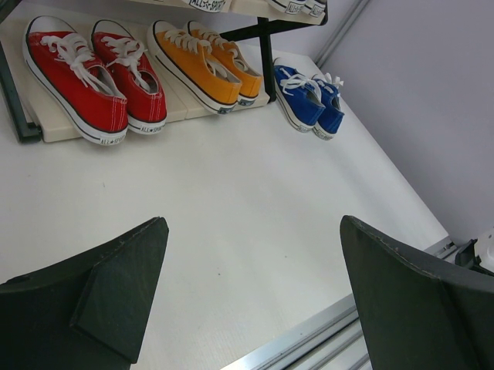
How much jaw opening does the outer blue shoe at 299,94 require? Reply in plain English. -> The width across the outer blue shoe at 299,94 works out to 3.9 inches.
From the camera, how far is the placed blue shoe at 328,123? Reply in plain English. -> In camera coordinates, the placed blue shoe at 328,123 has a depth of 28.4 inches.
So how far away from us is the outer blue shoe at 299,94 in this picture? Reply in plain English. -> The z-distance from the camera to the outer blue shoe at 299,94 is 28.2 inches.
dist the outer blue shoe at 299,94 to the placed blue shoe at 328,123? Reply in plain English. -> A straight line from the outer blue shoe at 299,94 to the placed blue shoe at 328,123 would be 3.9 inches long.
